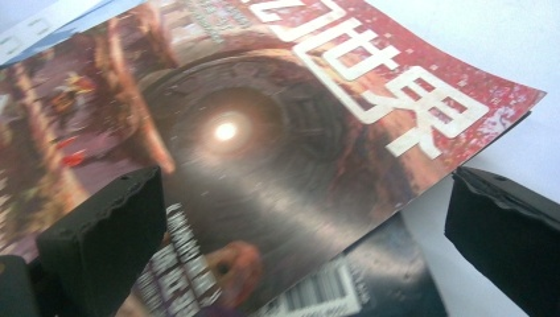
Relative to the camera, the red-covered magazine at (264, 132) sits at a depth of 13 centimeters.
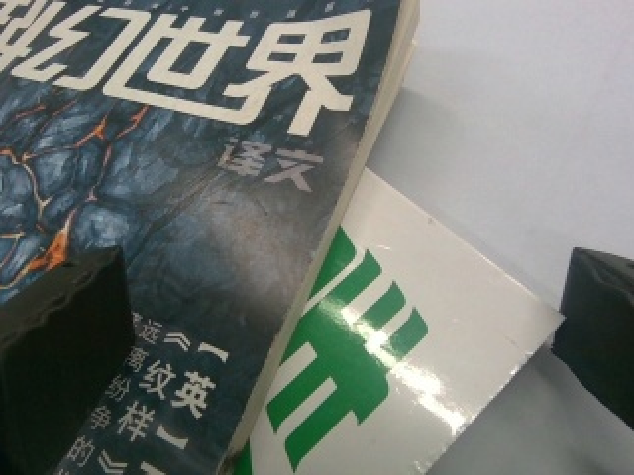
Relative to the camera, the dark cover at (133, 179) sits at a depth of 10 centimeters.
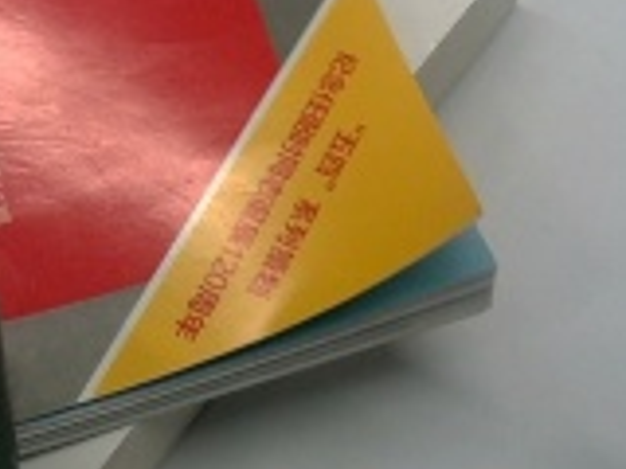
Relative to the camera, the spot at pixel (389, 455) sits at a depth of 12 centimeters.
